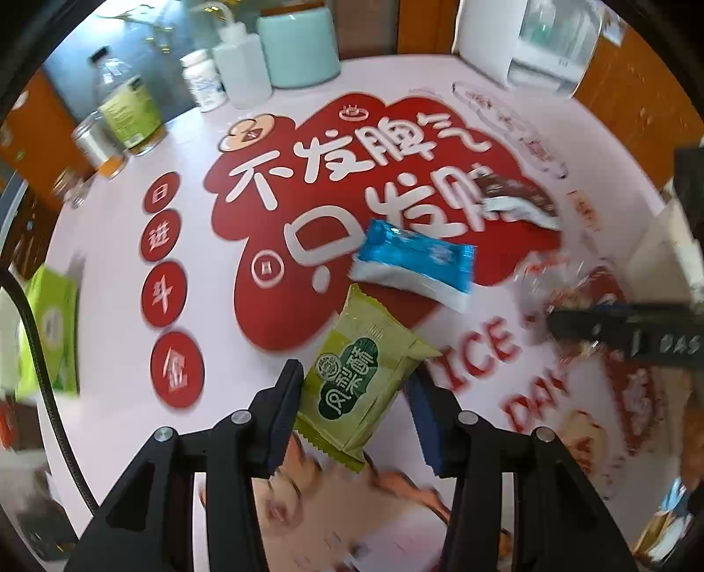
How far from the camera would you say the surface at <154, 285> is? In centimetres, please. 19.3
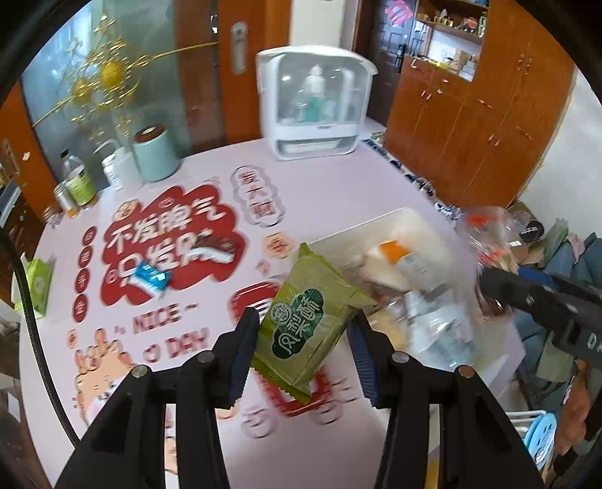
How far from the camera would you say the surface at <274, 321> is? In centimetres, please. 10.6
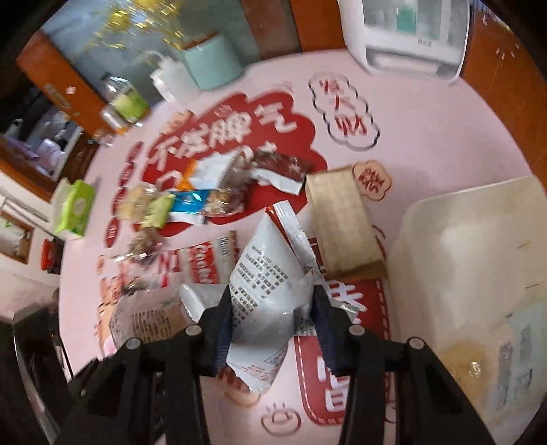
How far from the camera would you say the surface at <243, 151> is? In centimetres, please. 28.7
